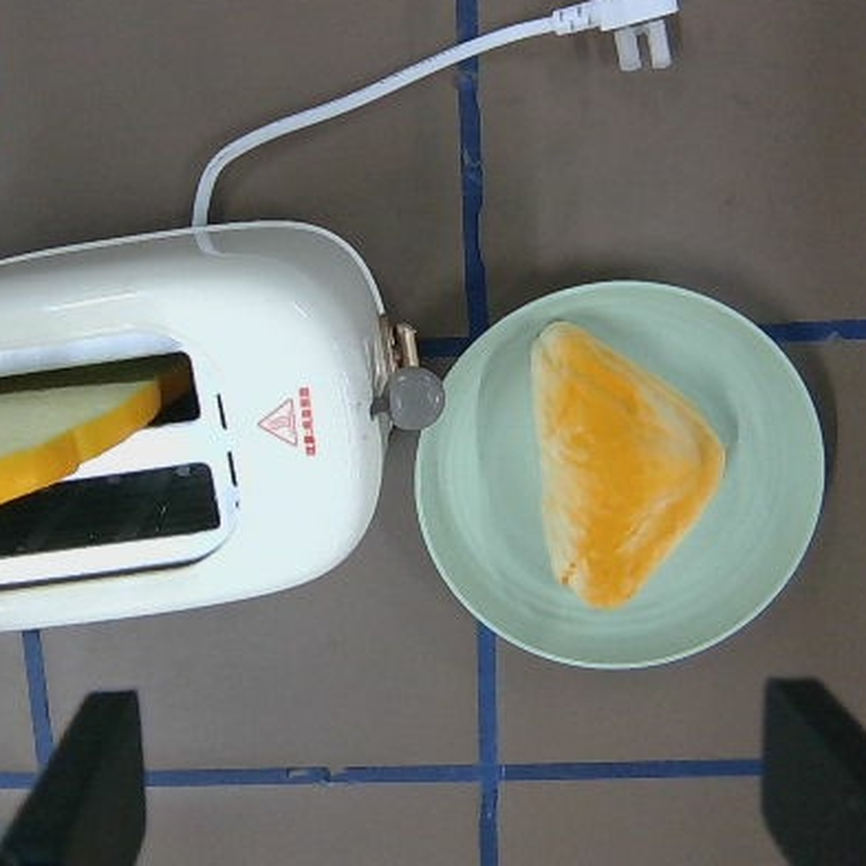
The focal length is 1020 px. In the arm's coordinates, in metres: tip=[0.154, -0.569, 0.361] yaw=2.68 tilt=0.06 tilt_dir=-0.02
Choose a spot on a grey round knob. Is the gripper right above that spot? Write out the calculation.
Grey round knob: pixel (413, 391)
Where the gripper would land: (436, 421)
Error right in the picture: about -0.009 m
Error up in the picture: about 0.012 m
Picture right, in the arm's axes = (cos(yaw), sin(yaw)) = (cos(2.68), sin(2.68)) = (-0.895, 0.445)
Picture up, in the arm's axes = (-sin(yaw), cos(yaw)) = (-0.445, -0.895)
Move = error right * picture right + error up * picture up = -0.009 * (-0.895, 0.445) + 0.012 * (-0.445, -0.895) = (0.003, -0.015) m
New position = tip + move = (0.154, -0.569) + (0.003, -0.015) = (0.157, -0.584) m
Length of the move = sqrt(0.003^2 + (-0.015)^2) = 0.015 m
Lined up (within 0.02 m)? 0.015 < 0.02, so yes
